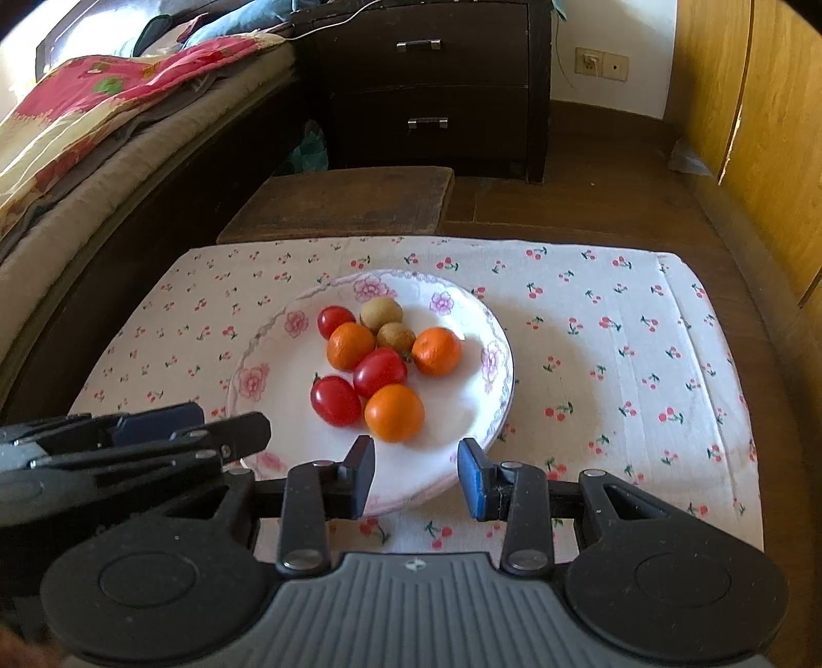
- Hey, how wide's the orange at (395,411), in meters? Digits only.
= 0.034
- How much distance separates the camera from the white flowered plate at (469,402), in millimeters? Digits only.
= 237
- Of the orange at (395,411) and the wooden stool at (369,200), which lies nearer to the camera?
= orange
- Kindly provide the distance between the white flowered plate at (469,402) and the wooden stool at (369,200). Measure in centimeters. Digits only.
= 29.1
